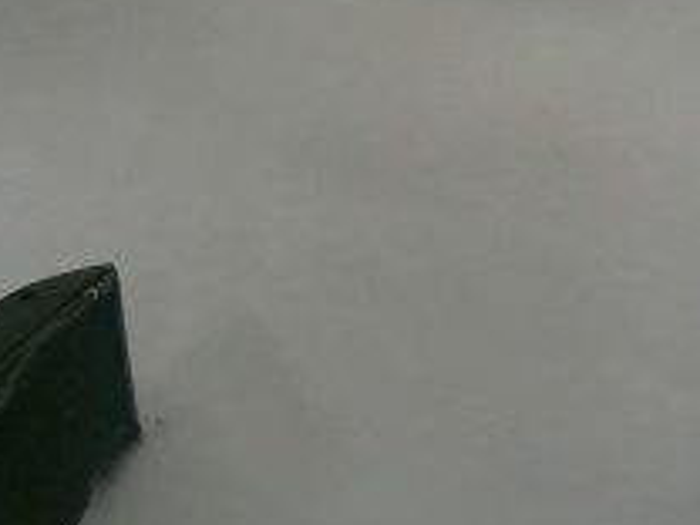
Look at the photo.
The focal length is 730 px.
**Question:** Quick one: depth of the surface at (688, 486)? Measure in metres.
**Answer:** 0.089 metres

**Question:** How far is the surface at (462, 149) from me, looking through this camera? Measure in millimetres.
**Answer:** 125 millimetres

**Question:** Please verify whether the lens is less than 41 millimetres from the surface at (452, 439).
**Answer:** nope

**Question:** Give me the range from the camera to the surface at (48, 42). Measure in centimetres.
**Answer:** 15.0 centimetres

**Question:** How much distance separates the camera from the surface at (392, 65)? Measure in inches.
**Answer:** 5.5 inches

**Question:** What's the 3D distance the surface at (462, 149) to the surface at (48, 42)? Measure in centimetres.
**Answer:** 8.6 centimetres

